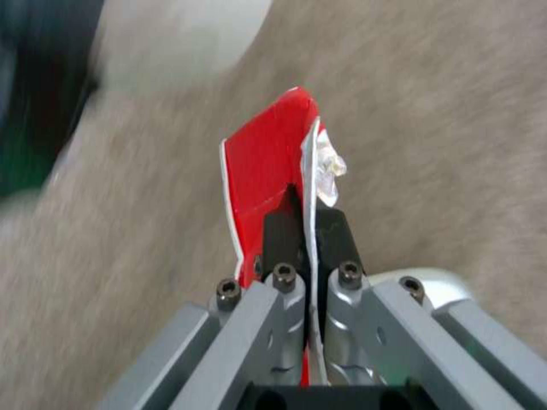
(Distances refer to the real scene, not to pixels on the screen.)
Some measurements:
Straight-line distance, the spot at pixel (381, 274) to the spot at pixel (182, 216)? 0.286 metres
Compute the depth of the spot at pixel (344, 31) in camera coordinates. 0.433 metres
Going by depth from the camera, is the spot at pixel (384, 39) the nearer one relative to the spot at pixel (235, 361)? no
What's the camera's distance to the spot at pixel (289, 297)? 0.088 metres
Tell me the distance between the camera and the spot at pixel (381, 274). 0.357 metres
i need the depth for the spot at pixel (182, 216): 0.416 metres
